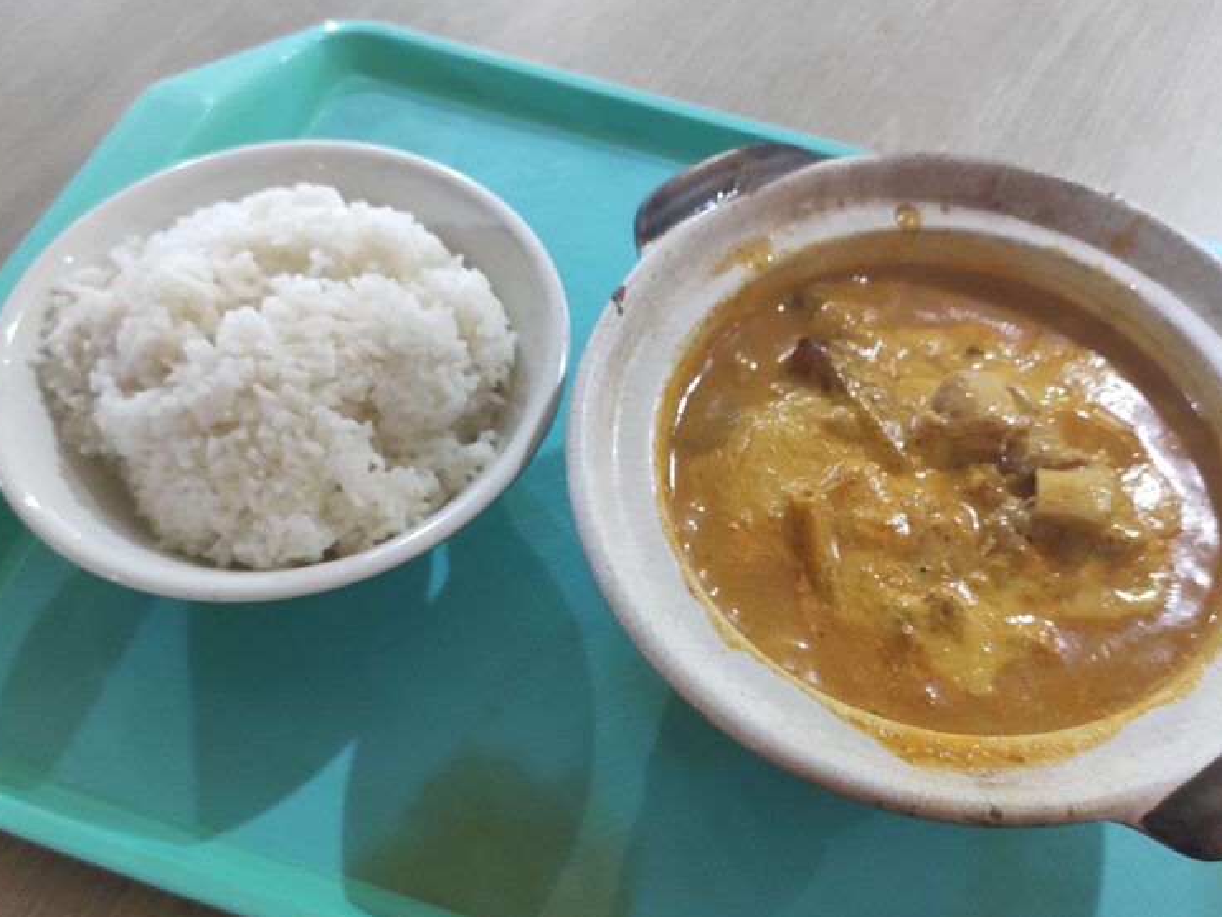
In reality, the potato chunk at (973, 415) is 2.2 cm wide.
The distance between the lens and the bowl of rice at (273, 369) is 33.2 cm.
Taking depth into account, the chicken piece at (847, 389) and the bowl of rice at (273, 369) are 13.9 cm apart.
